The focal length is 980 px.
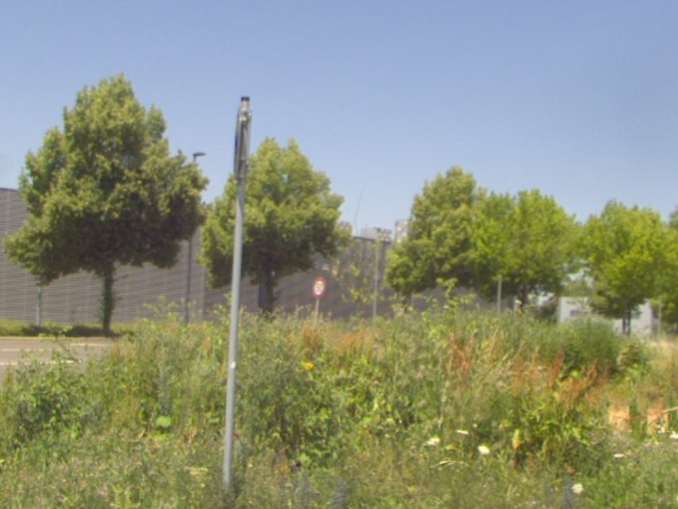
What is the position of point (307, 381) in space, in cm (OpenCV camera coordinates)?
(-30, 111, 892)

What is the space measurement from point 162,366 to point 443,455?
17.1 feet

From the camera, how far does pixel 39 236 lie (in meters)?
38.2

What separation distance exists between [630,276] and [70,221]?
4048 centimetres

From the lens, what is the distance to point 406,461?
28.0 ft

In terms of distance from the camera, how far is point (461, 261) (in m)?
58.7

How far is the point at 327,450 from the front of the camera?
962 centimetres

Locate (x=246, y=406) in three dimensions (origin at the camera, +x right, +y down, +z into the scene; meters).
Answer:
(-0.86, 1.33, 8.90)

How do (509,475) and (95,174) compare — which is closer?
(509,475)

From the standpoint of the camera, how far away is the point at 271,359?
30.1 ft

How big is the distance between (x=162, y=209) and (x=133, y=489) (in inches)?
1225

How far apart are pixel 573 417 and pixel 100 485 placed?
4367mm

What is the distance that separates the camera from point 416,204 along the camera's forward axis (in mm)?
60014

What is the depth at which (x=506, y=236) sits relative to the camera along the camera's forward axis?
176ft

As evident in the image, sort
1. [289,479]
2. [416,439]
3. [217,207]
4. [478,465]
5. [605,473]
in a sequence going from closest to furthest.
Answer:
1. [289,479]
2. [605,473]
3. [478,465]
4. [416,439]
5. [217,207]

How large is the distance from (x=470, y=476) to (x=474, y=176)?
177ft

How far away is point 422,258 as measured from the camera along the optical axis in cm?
6060

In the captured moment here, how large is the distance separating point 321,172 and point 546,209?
12.7 m

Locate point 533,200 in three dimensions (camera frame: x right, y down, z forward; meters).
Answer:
(10.54, -2.78, 56.64)

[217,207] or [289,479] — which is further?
[217,207]

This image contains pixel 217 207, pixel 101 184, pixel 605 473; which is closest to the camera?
pixel 605 473

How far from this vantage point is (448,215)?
2293 inches
